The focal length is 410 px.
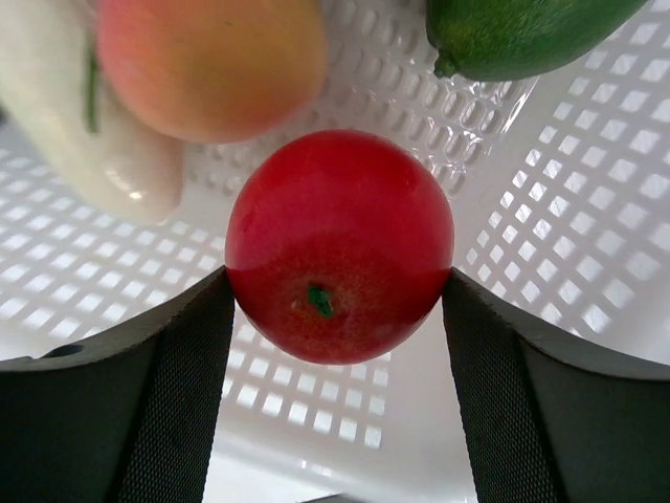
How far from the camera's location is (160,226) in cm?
20.2

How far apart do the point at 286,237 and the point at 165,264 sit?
0.093m

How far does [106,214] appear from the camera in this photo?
0.635ft

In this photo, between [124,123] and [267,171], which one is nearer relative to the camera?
[267,171]

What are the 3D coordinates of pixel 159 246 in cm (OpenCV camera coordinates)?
(-8.6, -0.4, 19.5)

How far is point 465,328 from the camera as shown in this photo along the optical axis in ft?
0.404

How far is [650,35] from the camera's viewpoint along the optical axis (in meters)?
0.138

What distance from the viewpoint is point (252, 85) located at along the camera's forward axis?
13.7cm

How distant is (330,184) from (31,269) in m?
0.134

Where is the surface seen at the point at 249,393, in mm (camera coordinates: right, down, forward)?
(-36, 56, 165)

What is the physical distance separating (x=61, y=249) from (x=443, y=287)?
0.162 metres

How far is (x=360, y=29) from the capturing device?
0.177 m

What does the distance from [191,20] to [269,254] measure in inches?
2.91

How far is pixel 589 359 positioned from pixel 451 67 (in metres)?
0.109

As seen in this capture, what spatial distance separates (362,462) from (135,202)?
146mm

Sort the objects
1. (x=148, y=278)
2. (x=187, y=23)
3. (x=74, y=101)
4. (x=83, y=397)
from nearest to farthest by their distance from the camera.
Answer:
1. (x=83, y=397)
2. (x=187, y=23)
3. (x=74, y=101)
4. (x=148, y=278)

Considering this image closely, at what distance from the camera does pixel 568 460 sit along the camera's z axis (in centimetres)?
7.0

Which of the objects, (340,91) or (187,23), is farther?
(340,91)

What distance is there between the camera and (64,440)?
0.207 feet

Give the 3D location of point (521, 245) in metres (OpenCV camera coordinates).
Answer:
(0.076, -0.004, 0.171)

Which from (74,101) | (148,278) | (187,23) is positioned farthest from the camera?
(148,278)

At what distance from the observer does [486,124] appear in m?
0.189

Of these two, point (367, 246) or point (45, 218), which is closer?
point (367, 246)
